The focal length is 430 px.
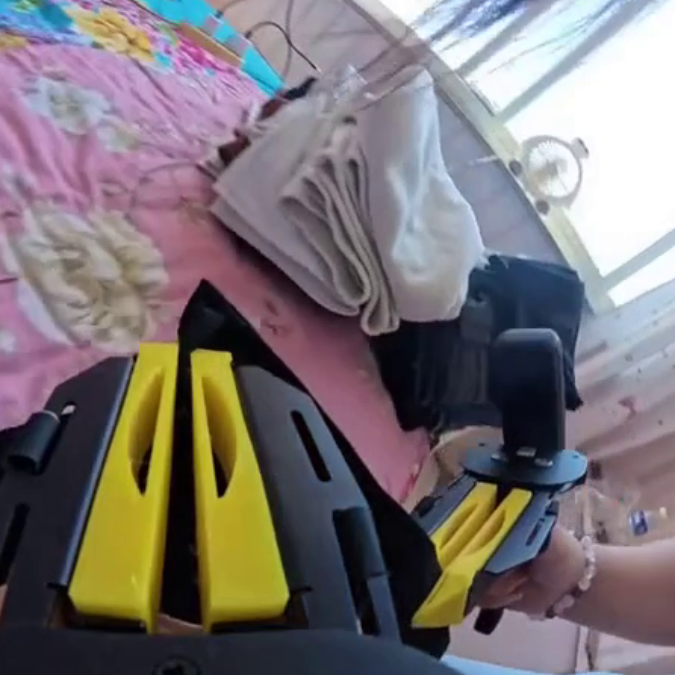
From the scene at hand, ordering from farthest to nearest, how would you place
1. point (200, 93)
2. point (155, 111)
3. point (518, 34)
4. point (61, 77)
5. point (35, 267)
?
point (518, 34), point (200, 93), point (155, 111), point (61, 77), point (35, 267)

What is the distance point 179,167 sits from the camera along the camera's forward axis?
0.58m

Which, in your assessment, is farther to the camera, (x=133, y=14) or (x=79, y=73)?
(x=133, y=14)

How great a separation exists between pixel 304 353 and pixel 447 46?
6.142 feet

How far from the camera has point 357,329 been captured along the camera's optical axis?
739mm

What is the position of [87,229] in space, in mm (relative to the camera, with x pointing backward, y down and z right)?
(-405, -124, -269)

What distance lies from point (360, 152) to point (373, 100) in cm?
6.5

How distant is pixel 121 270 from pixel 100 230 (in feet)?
0.18

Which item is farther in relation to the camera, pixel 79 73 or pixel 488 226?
pixel 488 226

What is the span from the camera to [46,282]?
34.3cm

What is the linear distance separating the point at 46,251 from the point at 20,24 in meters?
0.53

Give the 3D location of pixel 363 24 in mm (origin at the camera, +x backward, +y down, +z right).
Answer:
(-1696, -1403, 223)

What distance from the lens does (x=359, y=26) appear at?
5.599ft

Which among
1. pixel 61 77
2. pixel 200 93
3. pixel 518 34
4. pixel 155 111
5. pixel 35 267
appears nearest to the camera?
pixel 35 267

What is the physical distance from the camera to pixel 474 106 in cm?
175.6

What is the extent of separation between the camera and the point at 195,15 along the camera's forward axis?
1109 mm

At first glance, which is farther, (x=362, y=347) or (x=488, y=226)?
(x=488, y=226)

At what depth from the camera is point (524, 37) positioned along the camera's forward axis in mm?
1605

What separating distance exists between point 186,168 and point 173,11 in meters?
0.87

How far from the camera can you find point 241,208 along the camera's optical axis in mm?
563

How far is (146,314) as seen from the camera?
416mm

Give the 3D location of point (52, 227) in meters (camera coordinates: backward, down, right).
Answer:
(-0.369, -0.120, -0.292)

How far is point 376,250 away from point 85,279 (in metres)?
0.36
